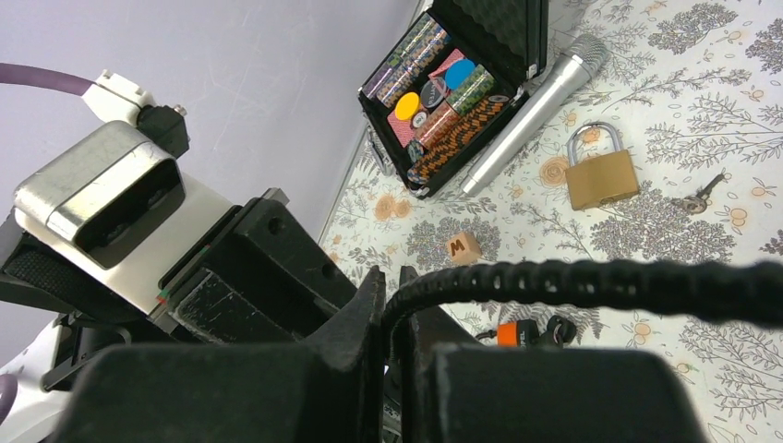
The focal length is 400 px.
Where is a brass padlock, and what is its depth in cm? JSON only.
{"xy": [602, 182], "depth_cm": 42.3}
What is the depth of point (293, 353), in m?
0.034
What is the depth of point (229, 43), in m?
0.635
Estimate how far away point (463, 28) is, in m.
0.600
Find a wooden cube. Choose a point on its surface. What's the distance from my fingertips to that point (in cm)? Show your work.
Where the fingertips would meet: pixel (393, 275), depth ~ 14.9 cm
Wooden cube: pixel (463, 249), depth ~ 49.7 cm
Forward = object depth - fingertip depth = 49.7 - 14.9 = 34.8 cm
Right of the fingertips ~ 8.6 cm
Down from the fingertips ~ 1.1 cm
Straight-line distance = sqrt(forward**2 + right**2 + down**2) = sqrt(34.8**2 + 8.6**2 + 1.1**2) = 35.9 cm
